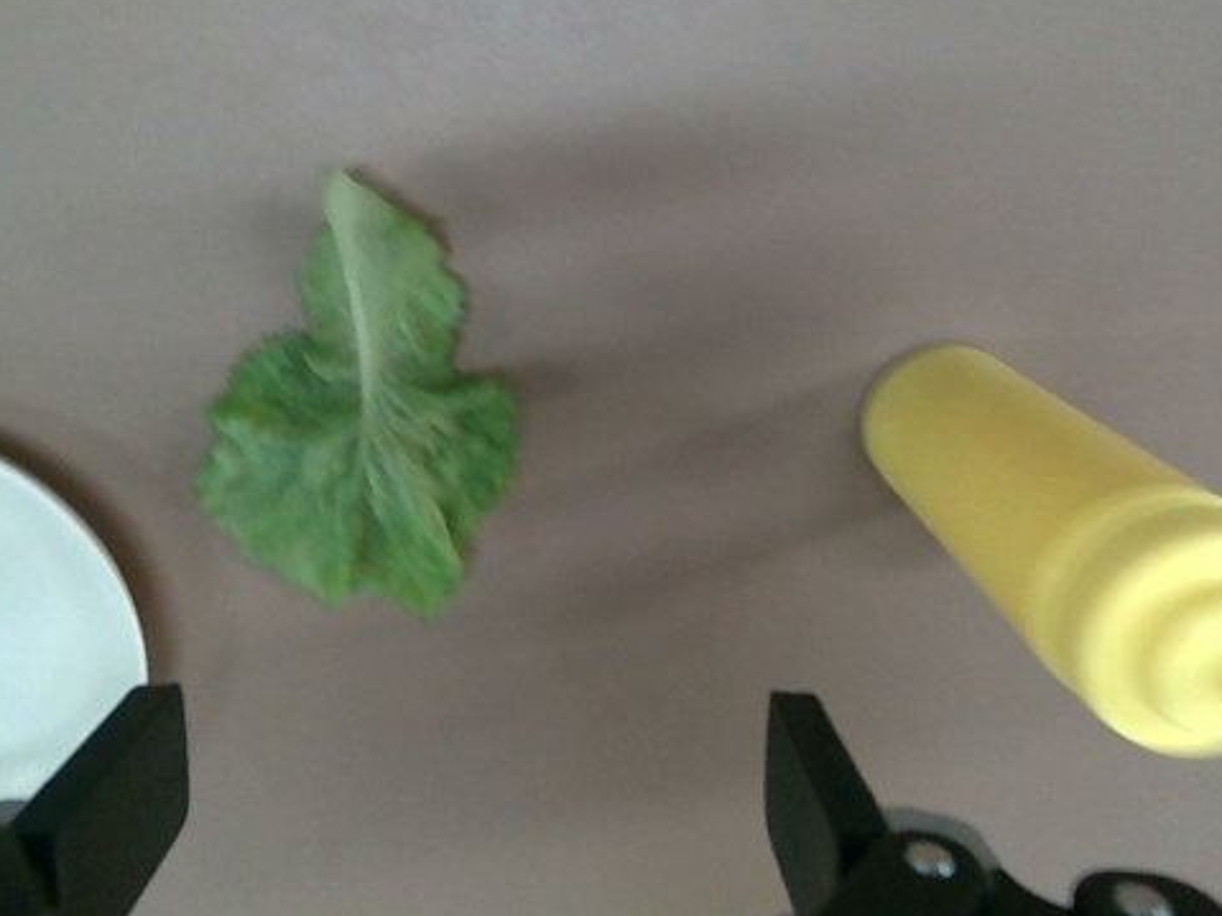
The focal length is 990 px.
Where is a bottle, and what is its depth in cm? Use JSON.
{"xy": [1190, 626], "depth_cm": 22.8}
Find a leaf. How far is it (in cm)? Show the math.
Location: (355, 465)
Endpoints: (292, 579), (449, 273)
Span in pixels = √((449 − 292)² + (579 − 273)²) = 344 px
Actual span ≈ 13.9 cm
Distance = focal length × actual span ÷ span in pixels = 990 × 13.9 ÷ 344 = 40.0 cm
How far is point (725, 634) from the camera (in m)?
0.420
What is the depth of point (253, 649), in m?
0.418
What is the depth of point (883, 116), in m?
0.361
